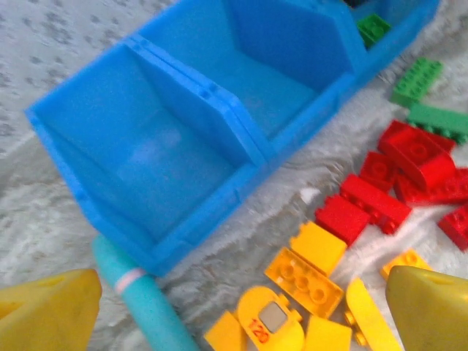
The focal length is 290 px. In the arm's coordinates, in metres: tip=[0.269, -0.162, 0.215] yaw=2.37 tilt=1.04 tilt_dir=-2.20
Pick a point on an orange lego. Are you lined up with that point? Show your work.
Orange lego: pixel (296, 277)
Spot straight below the gripper: (290, 329)
Gap right in the picture ≈ 0.008 m
Gap up in the picture ≈ 0.043 m
Picture right, in the arm's axes = (cos(yaw), sin(yaw)) = (cos(2.37), sin(2.37)) = (-0.717, 0.697)
Picture up, in the arm's axes = (-sin(yaw), cos(yaw)) = (-0.697, -0.717)
Move = gap right · picture right + gap up · picture up = 0.008 · (-0.717, 0.697) + 0.043 · (-0.697, -0.717) = (-0.036, -0.025) m
New position = tip + move = (0.269, -0.162) + (-0.036, -0.025) = (0.233, -0.187) m
Distance to move = √((-0.036)² + (-0.025)²) = 0.044 m
Lined up (within 0.02 m)? 0.044 ≥ 0.02, so no
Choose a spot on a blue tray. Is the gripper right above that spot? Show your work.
Blue tray: pixel (163, 134)
Spot straight below the gripper: (290, 329)
Gap right in the picture ≈ -0.156 m
Gap up in the picture ≈ 0.247 m
Picture right, in the arm's axes = (cos(yaw), sin(yaw)) = (cos(2.37), sin(2.37)) = (-0.717, 0.697)
Picture up, in the arm's axes = (-sin(yaw), cos(yaw)) = (-0.697, -0.717)
Move = gap right · picture right + gap up · picture up = -0.156 · (-0.717, 0.697) + 0.247 · (-0.697, -0.717) = (-0.060, -0.286) m
New position = tip + move = (0.269, -0.162) + (-0.060, -0.286) = (0.209, -0.448) m
Distance to move = √((-0.060)² + (-0.286)²) = 0.292 m
Lined up (within 0.02 m)? 0.292 ≥ 0.02, so no
